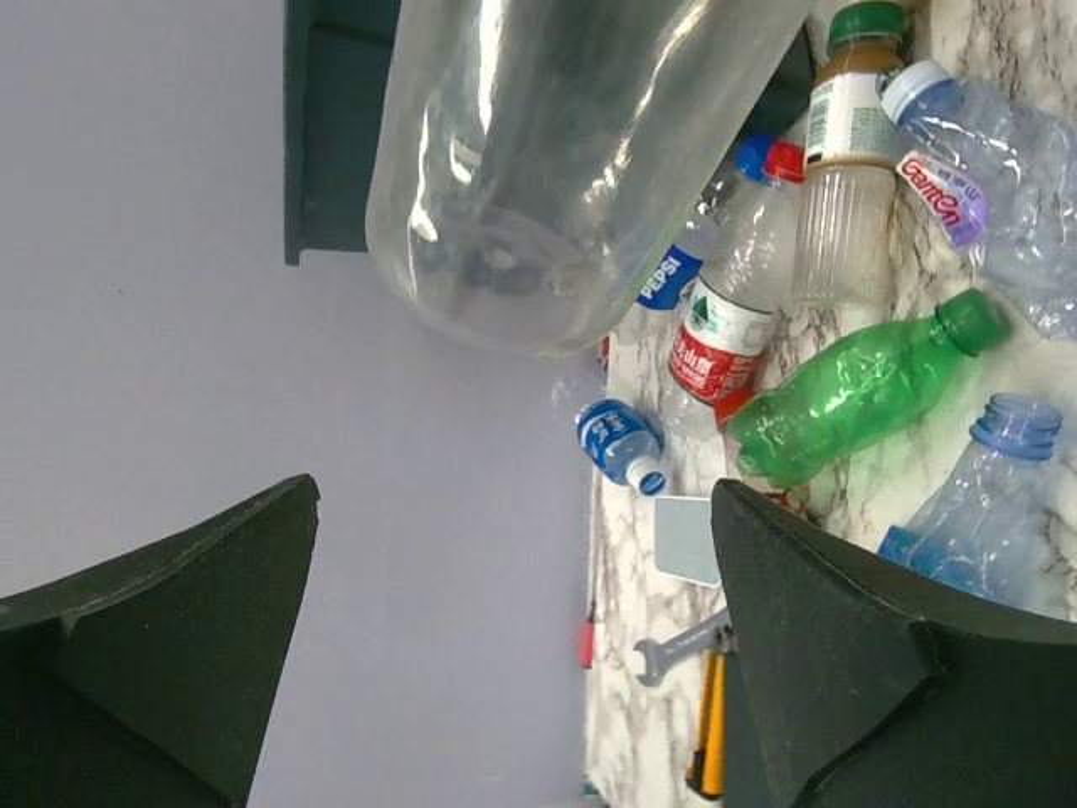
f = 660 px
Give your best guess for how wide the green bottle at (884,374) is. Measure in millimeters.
Somewhere near 57 millimeters.
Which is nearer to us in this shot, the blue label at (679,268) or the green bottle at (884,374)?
Closer: the green bottle
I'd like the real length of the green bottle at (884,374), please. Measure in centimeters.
I'd guess 15.6 centimeters.
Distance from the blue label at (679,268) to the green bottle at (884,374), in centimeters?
Around 22.8 centimeters.
